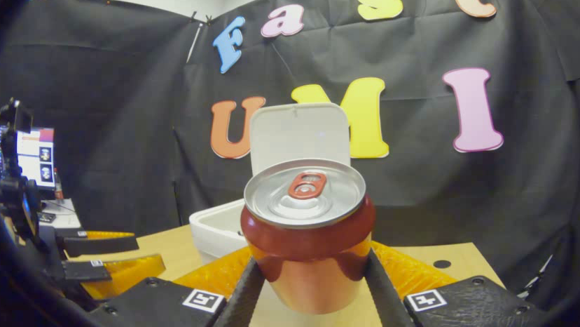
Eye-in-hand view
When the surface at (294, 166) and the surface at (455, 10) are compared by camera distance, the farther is the surface at (455, 10).
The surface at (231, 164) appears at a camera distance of 97 centimeters.
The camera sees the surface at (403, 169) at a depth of 60 centimeters.
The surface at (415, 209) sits 60 centimeters from the camera.
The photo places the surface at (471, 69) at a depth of 46 centimeters.
